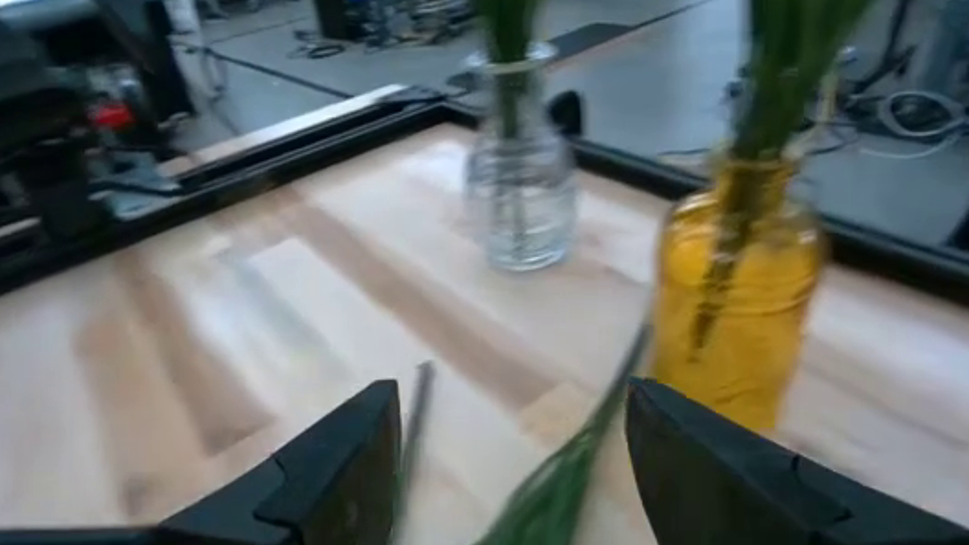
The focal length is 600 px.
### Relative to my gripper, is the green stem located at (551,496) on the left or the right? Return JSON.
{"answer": "right"}

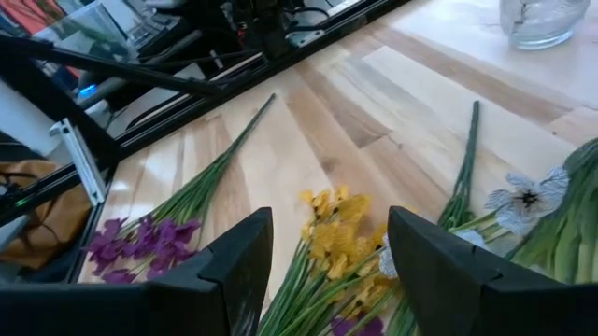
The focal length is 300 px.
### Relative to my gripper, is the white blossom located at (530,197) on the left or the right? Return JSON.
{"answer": "right"}

